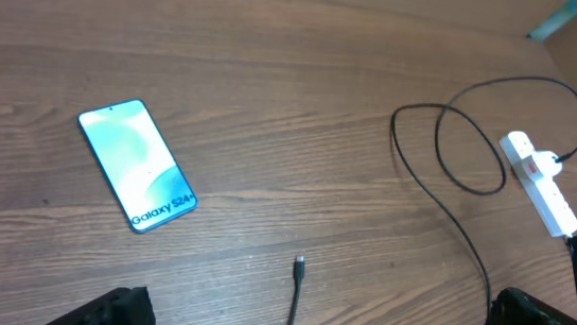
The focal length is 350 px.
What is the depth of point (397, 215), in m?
0.509
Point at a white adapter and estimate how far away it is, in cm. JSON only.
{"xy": [535, 165], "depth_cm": 61.5}
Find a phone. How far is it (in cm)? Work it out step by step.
Pixel: (141, 169)
Edge pixels: (106, 177), (167, 146)
Apparent size = √((167 − 106)² + (177 − 146)²) = 68 px
Real size ≈ 7.4 cm
Distance from the camera = focal length × real size ÷ apparent size = 350 × 7.4 ÷ 68 = 38.1 cm
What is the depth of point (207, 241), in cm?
39.3
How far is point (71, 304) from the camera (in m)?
0.323
